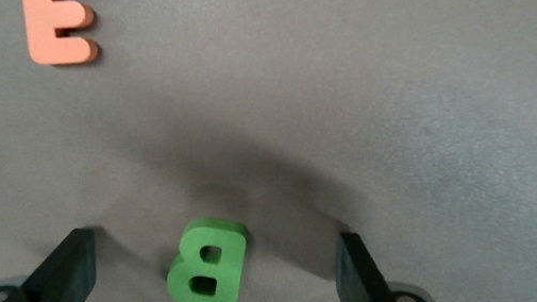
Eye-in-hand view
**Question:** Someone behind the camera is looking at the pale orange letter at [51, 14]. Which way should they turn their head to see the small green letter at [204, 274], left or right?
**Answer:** Right

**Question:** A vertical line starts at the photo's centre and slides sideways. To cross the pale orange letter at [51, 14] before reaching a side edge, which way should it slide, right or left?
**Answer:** Left

